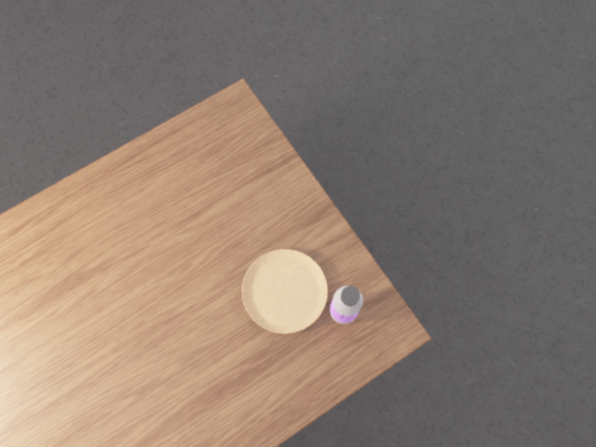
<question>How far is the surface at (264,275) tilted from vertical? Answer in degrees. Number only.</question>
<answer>90</answer>
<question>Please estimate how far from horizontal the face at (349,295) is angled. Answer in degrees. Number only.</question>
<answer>0</answer>
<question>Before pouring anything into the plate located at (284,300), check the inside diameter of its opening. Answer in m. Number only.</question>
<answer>0.146</answer>
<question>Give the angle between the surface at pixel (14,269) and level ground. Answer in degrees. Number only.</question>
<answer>0</answer>
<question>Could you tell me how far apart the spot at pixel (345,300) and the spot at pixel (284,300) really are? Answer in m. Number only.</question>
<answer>0.152</answer>
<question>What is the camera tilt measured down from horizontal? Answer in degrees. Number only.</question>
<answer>71</answer>
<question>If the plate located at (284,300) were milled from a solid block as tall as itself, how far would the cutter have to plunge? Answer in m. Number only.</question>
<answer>0.010</answer>
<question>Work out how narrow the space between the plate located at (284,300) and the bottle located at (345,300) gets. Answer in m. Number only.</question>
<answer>0.009</answer>
